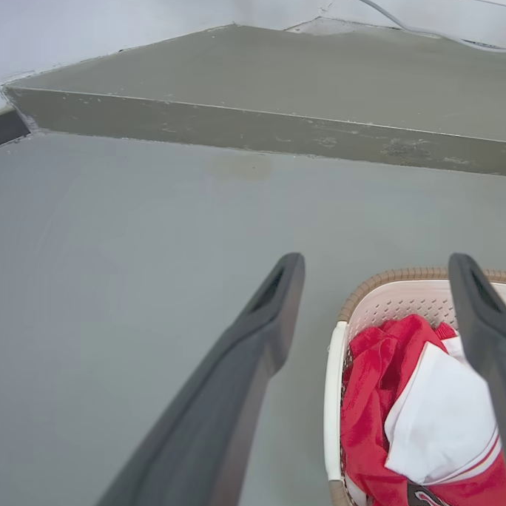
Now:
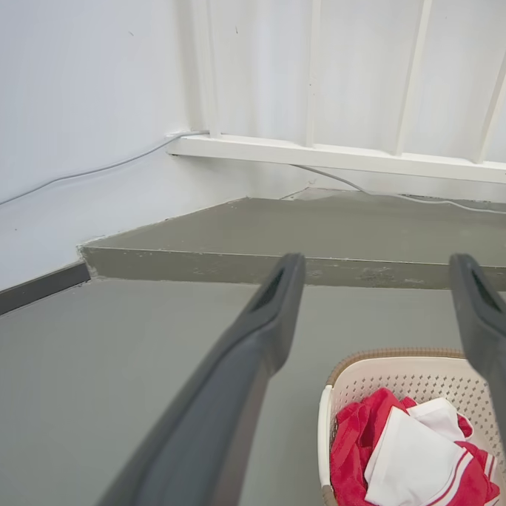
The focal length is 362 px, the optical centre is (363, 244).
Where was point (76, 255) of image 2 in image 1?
[1, 99]
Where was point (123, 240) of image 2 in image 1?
[59, 80]
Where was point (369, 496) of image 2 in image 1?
[391, 462]
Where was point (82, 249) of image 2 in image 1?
[5, 90]
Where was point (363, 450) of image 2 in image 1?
[385, 394]
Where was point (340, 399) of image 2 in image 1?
[356, 325]
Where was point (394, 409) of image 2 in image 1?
[428, 346]
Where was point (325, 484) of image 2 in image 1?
[332, 477]
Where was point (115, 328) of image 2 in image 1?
[62, 202]
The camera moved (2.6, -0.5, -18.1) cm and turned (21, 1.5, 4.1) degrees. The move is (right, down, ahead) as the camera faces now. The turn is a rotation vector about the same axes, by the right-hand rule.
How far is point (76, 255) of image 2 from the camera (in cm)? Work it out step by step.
Match in image 1: (1, 99)
Lens distortion: too large to triangulate
Estimated depth ~ 67.0 cm
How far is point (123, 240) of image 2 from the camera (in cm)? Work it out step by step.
Match in image 1: (59, 80)
Lens distortion: too large to triangulate
Estimated depth ~ 70.2 cm
